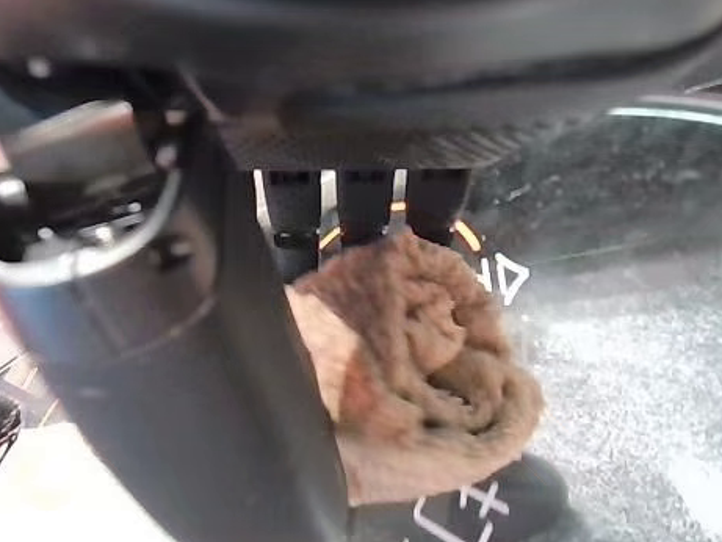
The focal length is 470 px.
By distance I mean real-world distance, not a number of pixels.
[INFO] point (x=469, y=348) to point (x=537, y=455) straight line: 1.7 inches
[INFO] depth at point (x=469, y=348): 4.4 inches
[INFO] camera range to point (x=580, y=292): 6.4 inches
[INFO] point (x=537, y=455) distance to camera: 5.1 inches
